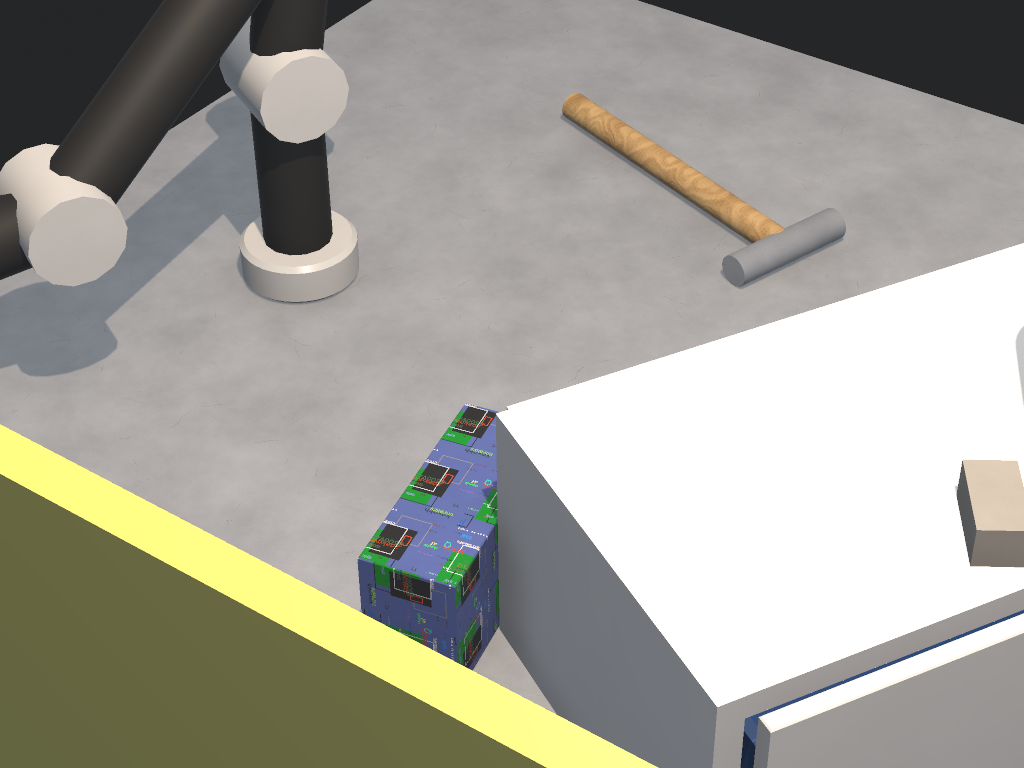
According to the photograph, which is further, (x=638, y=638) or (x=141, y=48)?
(x=141, y=48)

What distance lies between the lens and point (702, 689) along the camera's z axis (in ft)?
3.410

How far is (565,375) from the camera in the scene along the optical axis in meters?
1.530

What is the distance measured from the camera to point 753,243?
162.0 centimetres

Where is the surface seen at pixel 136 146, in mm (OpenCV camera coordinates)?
(-261, -165, 1413)

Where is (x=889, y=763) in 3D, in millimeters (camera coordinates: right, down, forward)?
(206, 207, 1111)

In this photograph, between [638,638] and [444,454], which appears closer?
[638,638]

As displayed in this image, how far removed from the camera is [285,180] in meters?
1.550

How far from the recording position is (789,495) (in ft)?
3.781

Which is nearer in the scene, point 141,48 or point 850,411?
point 850,411

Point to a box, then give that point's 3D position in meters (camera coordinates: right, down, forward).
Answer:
(442,547), at (-0.043, 0.100, 1.249)

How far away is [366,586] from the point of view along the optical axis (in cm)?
125.5

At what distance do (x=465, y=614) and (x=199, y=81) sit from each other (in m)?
0.438

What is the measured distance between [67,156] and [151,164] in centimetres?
35.8

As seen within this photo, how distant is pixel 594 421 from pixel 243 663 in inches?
20.20

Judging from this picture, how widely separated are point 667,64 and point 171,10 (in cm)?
61.1

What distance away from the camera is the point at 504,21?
1.954 meters

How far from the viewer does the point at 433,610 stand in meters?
1.243
